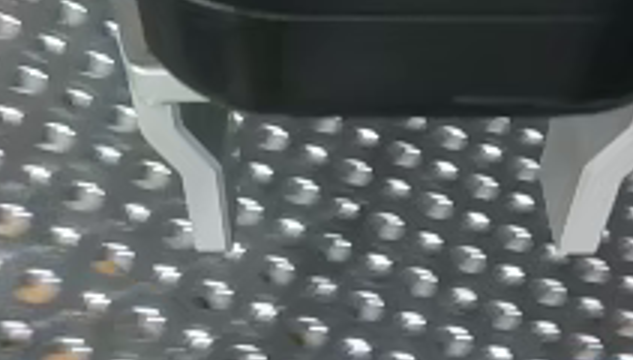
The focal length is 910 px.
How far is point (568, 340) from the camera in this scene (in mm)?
275

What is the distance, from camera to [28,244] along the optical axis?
236mm

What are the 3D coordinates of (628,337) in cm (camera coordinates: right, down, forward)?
(9.7, 4.9, 28.3)

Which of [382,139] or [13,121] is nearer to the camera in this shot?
[13,121]

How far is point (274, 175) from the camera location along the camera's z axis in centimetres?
27.1

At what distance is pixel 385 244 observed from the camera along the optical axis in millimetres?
271

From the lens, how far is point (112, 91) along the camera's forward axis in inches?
10.52

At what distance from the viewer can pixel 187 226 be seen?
25.3cm

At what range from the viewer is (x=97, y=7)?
280 millimetres

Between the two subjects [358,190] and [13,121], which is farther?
[358,190]

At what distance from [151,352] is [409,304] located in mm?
76

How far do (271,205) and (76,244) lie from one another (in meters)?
0.056

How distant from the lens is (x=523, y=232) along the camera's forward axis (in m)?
0.290

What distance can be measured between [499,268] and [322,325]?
63 millimetres

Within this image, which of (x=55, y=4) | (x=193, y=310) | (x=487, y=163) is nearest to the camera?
(x=193, y=310)

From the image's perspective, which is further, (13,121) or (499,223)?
(499,223)

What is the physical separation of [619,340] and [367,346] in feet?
0.277

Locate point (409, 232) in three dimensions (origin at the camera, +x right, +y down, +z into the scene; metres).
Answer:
(0.028, 0.016, 0.276)

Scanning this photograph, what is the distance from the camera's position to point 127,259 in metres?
0.243

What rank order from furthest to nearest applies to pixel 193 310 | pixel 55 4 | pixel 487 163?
1. pixel 487 163
2. pixel 55 4
3. pixel 193 310

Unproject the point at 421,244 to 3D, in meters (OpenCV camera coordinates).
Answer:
(0.032, 0.020, 0.276)

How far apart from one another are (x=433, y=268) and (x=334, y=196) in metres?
0.037
